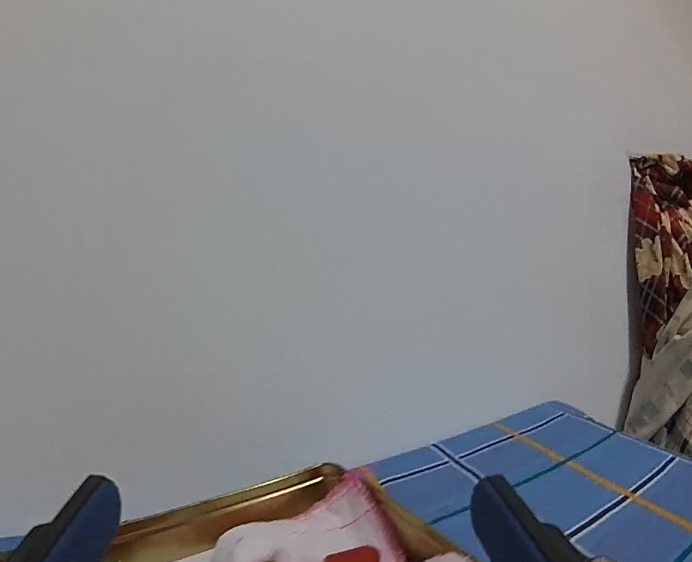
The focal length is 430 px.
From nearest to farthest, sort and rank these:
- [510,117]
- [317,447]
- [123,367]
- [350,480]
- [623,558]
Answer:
[623,558], [350,480], [123,367], [317,447], [510,117]

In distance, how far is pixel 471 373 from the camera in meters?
0.417

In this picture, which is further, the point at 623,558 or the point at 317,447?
the point at 317,447

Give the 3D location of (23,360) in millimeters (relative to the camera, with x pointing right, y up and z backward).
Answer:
(-287, -60, -294)

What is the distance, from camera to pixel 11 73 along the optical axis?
27.3 centimetres

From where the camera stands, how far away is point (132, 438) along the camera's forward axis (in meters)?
0.324

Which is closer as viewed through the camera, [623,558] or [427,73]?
[623,558]

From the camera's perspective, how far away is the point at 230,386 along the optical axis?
34.9cm

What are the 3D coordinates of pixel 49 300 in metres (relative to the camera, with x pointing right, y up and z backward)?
(-0.255, -0.007, -0.302)

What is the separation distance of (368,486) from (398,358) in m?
0.148

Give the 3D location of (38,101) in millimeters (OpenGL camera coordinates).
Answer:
(-267, 182, -287)

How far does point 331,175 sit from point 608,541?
35.7 centimetres

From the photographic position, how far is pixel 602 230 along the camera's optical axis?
484mm

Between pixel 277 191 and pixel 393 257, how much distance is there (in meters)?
0.119

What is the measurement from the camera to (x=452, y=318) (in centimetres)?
40.8

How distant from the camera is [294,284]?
0.363m

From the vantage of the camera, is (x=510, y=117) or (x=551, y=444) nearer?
(x=551, y=444)

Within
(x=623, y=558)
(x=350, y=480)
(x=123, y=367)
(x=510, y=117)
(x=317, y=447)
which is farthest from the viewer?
(x=510, y=117)

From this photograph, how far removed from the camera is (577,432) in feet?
1.163

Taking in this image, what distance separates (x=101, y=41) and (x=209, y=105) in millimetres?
131

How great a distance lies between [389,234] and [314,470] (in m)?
0.215

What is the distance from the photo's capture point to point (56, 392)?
303 mm

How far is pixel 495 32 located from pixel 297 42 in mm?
247
